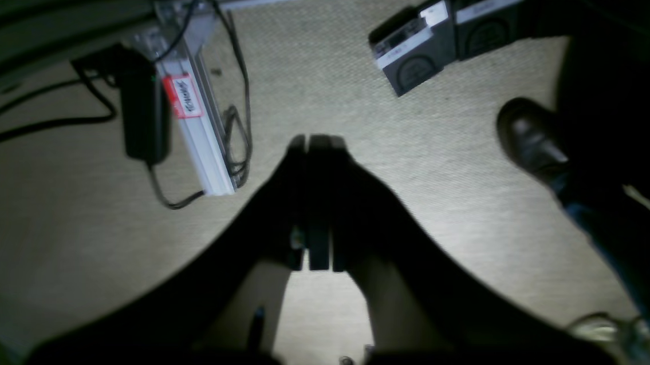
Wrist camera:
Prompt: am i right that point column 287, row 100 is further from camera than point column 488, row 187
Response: No.

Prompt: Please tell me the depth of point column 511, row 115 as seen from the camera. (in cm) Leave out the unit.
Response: 61.3

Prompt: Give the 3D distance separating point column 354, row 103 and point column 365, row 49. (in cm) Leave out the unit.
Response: 10.2

